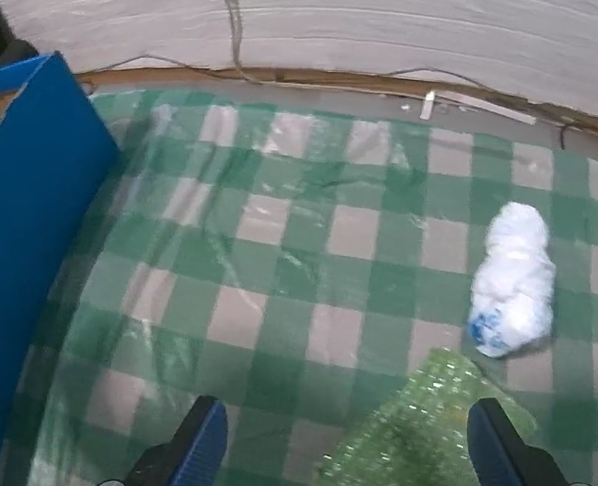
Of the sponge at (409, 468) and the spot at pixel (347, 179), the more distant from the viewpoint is the spot at pixel (347, 179).
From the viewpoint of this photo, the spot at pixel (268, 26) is 83.4 cm away.
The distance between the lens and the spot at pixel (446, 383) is 21.9 cm.
